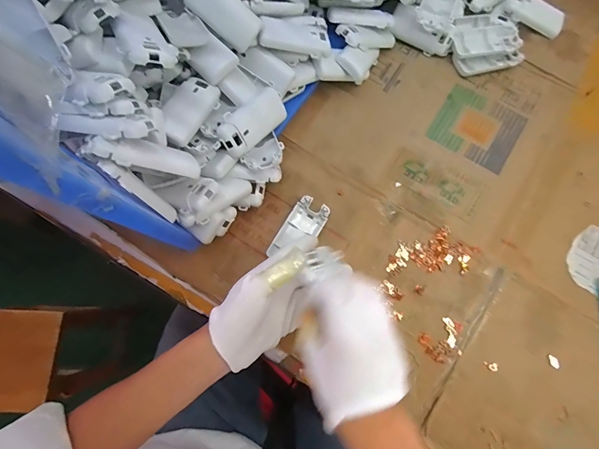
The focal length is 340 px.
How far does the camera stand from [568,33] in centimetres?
50.9

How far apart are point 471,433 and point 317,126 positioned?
0.42 metres

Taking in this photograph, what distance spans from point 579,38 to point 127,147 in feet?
2.12

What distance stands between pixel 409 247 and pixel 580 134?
0.29 metres

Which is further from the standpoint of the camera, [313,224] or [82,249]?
[82,249]

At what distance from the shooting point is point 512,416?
386 millimetres

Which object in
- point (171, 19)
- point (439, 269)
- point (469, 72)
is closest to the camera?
point (171, 19)

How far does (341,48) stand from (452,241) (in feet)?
0.97

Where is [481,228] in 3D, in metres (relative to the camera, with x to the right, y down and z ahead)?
(0.236, 0.005, 0.436)

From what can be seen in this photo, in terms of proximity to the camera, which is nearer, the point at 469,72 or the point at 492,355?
the point at 492,355

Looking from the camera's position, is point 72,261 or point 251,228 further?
point 72,261

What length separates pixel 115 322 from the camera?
38.03 inches

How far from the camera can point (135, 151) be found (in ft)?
0.96

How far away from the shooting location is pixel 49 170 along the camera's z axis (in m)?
0.19

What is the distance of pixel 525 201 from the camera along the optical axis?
44.5 cm

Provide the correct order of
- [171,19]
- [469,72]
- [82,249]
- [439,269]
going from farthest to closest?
[82,249] → [469,72] → [439,269] → [171,19]

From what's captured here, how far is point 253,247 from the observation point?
442 millimetres

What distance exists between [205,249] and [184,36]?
248mm

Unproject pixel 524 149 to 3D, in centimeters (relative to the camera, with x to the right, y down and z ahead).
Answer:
(30.8, -10.3, 46.0)

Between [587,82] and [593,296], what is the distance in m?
0.30

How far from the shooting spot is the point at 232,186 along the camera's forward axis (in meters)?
0.39

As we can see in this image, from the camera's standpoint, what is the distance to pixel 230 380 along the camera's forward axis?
599mm

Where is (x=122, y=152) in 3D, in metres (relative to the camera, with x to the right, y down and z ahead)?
(-0.149, -0.061, 0.284)
